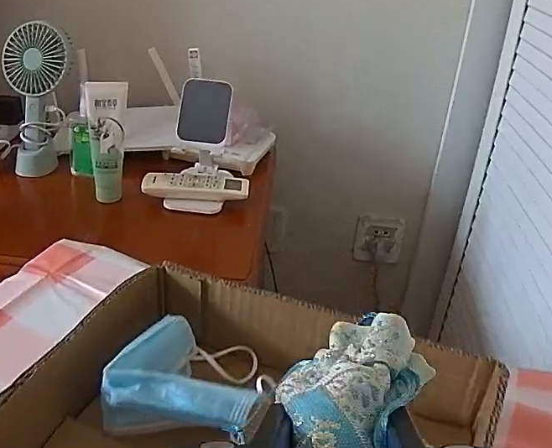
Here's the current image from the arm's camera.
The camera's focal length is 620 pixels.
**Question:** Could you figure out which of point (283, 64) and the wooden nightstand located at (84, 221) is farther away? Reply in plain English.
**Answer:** Point (283, 64).

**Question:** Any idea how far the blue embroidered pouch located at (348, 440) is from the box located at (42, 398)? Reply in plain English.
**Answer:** About 276 mm.

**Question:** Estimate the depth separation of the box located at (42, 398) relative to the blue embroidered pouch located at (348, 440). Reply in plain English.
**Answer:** It's 221 mm farther away.

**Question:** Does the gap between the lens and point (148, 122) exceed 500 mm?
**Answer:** yes

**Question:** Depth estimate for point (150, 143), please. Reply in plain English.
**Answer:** That's 871 mm.

